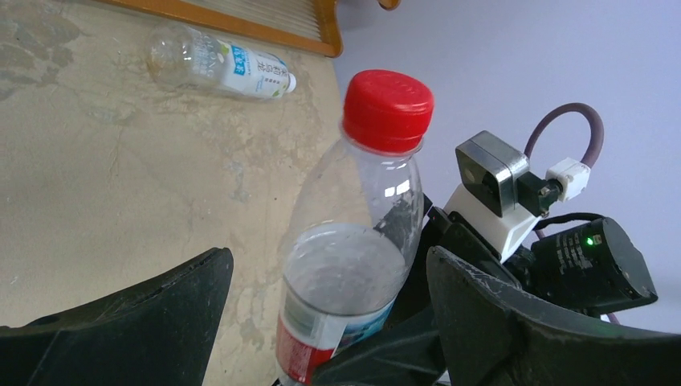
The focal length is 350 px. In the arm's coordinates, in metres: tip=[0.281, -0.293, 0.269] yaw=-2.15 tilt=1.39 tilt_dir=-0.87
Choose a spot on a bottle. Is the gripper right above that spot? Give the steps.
Bottle: pixel (348, 244)
Where the gripper would land: (319, 253)
Offset right in the picture ≈ 0.005 m
Offset up in the picture ≈ 0.003 m
Picture right, in the arm's axes = (cos(yaw), sin(yaw)) = (cos(-2.15), sin(-2.15)) = (-0.547, -0.837)
Picture up, in the arm's axes = (-sin(yaw), cos(yaw)) = (0.837, -0.547)
Move = offset right × picture right + offset up × picture up = 0.005 × (-0.547, -0.837) + 0.003 × (0.837, -0.547) = (0.000, -0.006) m
Target = tip + move = (0.281, -0.293) + (0.000, -0.006) = (0.281, -0.299) m
Length of the move = √(0.000² + (-0.006)²) = 0.006 m
Lined up (within 0.02 m)? 0.006 < 0.02, so yes
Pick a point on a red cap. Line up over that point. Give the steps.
Red cap: pixel (389, 100)
Where the gripper would land: (319, 253)
Offset right in the picture ≈ -0.031 m, after correcting for the viewing angle (in raw pixels, the point is right of the landing spot)
Offset up in the picture ≈ 0.040 m
Picture right, in the arm's axes = (cos(yaw), sin(yaw)) = (cos(-2.15), sin(-2.15)) = (-0.547, -0.837)
Picture up, in the arm's axes = (-sin(yaw), cos(yaw)) = (0.837, -0.547)
Move = offset right × picture right + offset up × picture up = -0.031 × (-0.547, -0.837) + 0.040 × (0.837, -0.547) = (0.050, 0.004) m
Target = tip + move = (0.281, -0.293) + (0.050, 0.004) = (0.331, -0.289) m
Length of the move = √(0.050² + 0.004²) = 0.050 m
Already lined up (within 0.02 m)? 0.050 ≥ 0.02, so no
